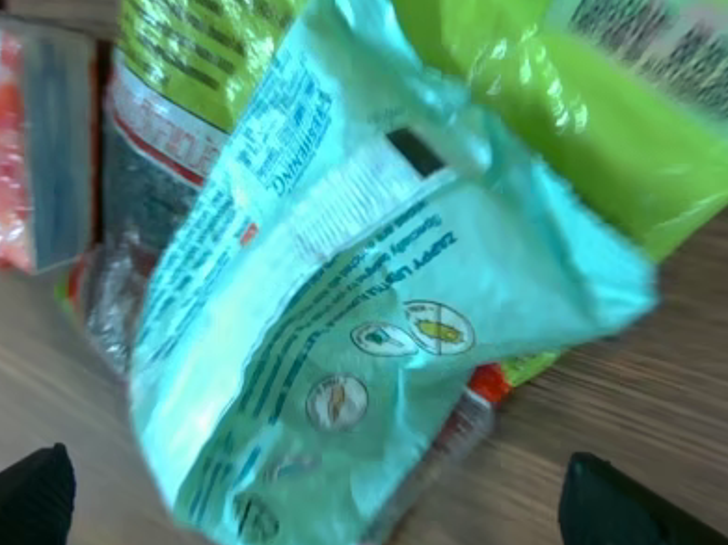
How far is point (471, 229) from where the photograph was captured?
0.089m

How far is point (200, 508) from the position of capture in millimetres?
128

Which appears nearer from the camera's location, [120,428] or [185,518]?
[185,518]

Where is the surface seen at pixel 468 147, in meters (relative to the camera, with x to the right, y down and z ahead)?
(0.016, -0.020, 0.096)

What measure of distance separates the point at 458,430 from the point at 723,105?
3.23 inches

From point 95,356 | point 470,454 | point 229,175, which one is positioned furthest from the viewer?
point 95,356

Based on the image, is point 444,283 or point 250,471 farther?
point 250,471

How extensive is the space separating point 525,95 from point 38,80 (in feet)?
0.430

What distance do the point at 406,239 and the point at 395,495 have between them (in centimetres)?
8.6

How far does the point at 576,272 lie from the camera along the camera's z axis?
0.089 m

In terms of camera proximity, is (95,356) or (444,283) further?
(95,356)

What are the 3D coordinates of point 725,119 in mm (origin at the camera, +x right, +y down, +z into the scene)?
(59, -25, 102)

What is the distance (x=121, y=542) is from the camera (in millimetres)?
261

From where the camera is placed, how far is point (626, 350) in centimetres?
13.0

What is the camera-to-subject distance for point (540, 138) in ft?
0.384

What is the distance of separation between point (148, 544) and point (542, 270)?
0.231 metres

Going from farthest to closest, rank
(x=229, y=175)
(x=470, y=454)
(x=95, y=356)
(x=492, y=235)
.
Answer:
(x=95, y=356), (x=470, y=454), (x=229, y=175), (x=492, y=235)

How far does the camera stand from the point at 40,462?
0.272 feet

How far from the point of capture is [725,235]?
116 millimetres

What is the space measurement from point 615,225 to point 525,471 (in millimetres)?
68

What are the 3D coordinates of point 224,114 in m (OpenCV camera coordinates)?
(-0.032, -0.036, 0.134)

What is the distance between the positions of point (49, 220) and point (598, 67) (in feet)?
0.511

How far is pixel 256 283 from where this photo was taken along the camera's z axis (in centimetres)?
9.9
